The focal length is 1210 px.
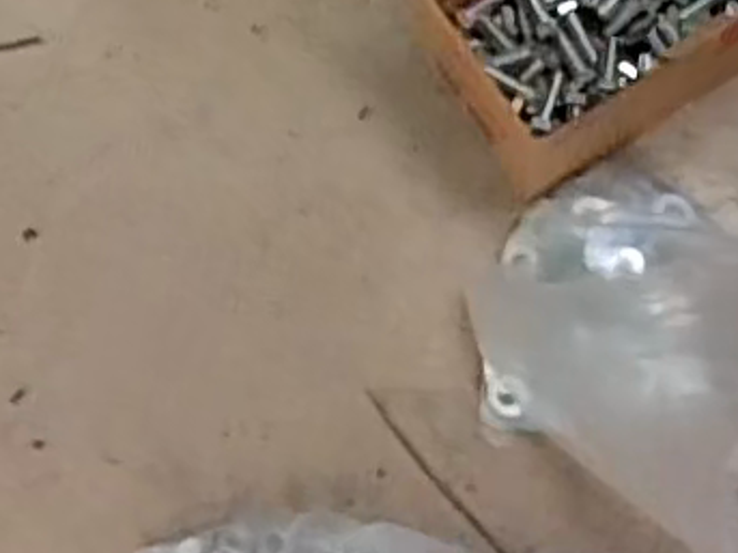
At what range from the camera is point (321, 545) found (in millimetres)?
587

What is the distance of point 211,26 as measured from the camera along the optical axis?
26.16 inches

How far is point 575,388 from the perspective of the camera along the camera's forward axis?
0.57 metres

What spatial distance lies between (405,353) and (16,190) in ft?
0.72

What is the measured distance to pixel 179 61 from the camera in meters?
0.66

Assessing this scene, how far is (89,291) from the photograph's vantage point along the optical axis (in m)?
0.64

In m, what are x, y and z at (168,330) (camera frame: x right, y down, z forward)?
(-0.100, 0.026, 0.636)

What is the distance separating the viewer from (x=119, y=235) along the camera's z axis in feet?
2.12

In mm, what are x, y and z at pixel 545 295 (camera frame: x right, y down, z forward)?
(86, 9, 578)

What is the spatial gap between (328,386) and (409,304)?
58 mm

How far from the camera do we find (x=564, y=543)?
588mm

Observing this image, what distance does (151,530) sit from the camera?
618 mm

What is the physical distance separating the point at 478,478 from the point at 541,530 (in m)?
0.04

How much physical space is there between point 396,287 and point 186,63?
0.552 feet

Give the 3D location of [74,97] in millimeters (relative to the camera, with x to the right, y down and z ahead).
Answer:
(-154, -96, 656)

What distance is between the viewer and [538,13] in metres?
0.61

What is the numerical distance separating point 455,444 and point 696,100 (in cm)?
21.7

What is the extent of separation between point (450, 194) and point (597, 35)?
11.4cm
